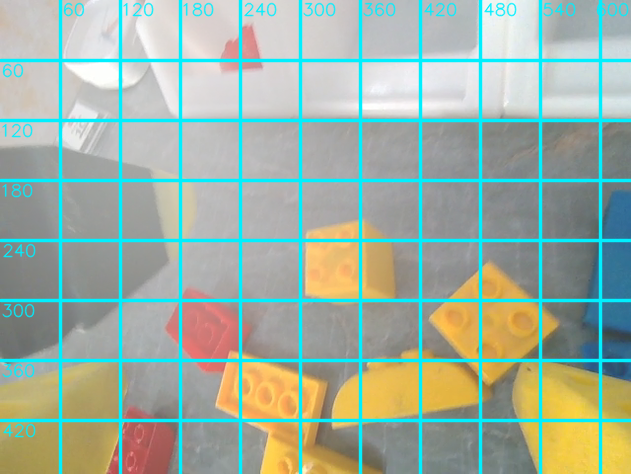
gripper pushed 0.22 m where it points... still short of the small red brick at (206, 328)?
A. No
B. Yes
A
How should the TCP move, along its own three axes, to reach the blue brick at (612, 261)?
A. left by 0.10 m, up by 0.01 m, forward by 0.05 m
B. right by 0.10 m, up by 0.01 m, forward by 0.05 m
B
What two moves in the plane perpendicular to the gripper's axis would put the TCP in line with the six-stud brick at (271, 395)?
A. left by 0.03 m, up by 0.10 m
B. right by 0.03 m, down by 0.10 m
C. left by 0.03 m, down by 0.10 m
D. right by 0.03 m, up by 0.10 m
C
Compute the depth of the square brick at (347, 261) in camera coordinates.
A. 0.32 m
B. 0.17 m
B
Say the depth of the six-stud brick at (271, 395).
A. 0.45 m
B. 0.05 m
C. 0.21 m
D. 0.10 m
C
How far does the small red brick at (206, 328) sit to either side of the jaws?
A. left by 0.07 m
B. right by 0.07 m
A
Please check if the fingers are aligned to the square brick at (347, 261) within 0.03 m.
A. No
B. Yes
B
